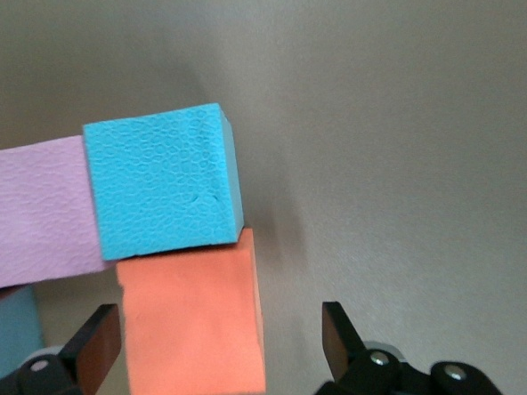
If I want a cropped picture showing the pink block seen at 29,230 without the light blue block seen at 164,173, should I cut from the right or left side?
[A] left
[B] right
B
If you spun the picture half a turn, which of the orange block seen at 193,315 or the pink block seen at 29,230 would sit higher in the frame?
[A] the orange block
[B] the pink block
A
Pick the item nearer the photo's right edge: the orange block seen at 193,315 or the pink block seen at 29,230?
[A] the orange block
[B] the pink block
A
